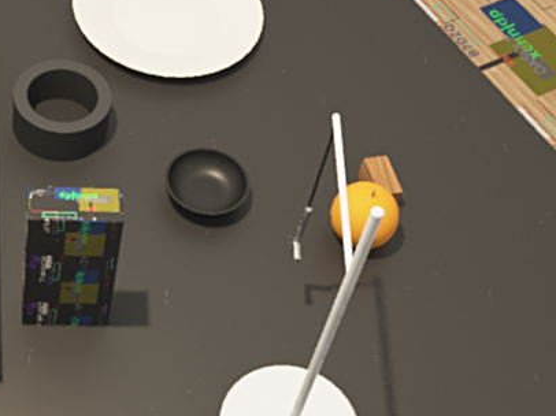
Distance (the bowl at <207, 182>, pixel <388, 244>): 0.20 m
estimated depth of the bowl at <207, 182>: 1.37 m
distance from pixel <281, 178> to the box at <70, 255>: 0.33 m
